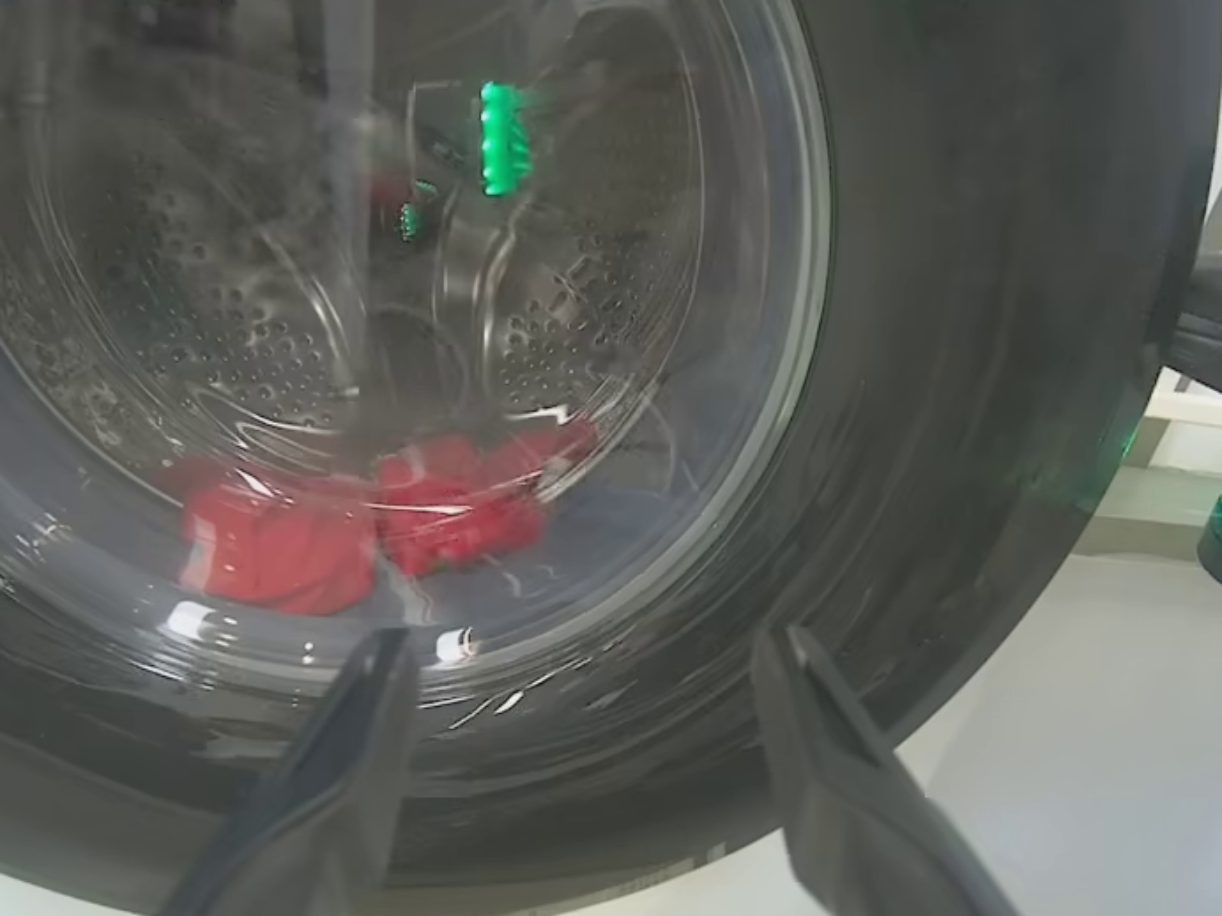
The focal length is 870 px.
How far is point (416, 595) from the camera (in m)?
0.37
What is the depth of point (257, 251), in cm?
32.2
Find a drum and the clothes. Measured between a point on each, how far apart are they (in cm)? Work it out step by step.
Drum: pixel (232, 336), depth: about 33.7 cm
Clothes: pixel (285, 536), depth: about 35.7 cm
Difference across the image: about 7.9 cm
Depth difference = 35.7 - 33.7 = 2.0 cm
Straight-line distance = sqrt(difference across the image^2 + depth difference^2) = sqrt(7.9^2 + 2.0^2) = 8.1 cm
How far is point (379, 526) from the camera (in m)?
0.37
